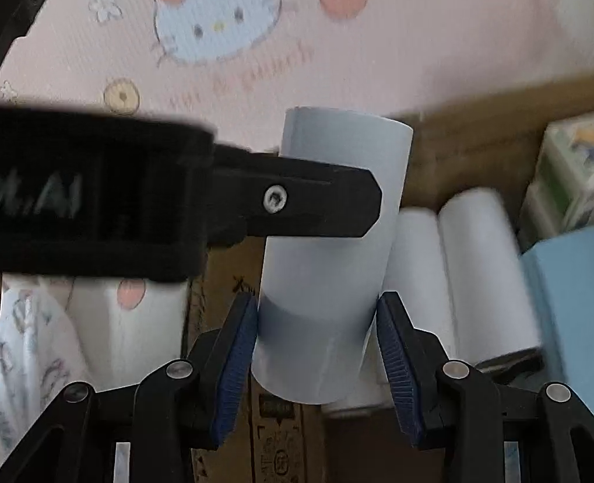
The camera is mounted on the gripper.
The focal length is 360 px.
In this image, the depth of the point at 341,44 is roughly 40.5 cm.
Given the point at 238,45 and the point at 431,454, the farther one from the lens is the point at 238,45.
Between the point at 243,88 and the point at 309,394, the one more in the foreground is the point at 309,394.
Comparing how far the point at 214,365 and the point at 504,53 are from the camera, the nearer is the point at 214,365.
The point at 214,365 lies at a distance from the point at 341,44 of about 43.4 cm.
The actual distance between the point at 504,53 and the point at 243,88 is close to 35.6 cm.
